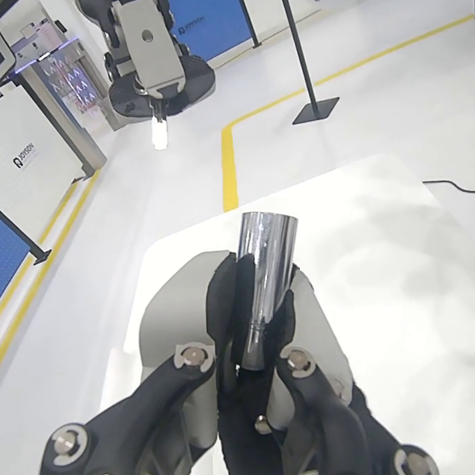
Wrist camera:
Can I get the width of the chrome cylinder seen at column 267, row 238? 1.6 cm
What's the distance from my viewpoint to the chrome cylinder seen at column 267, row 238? 10.8 cm
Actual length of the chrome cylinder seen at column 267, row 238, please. 5.1 cm
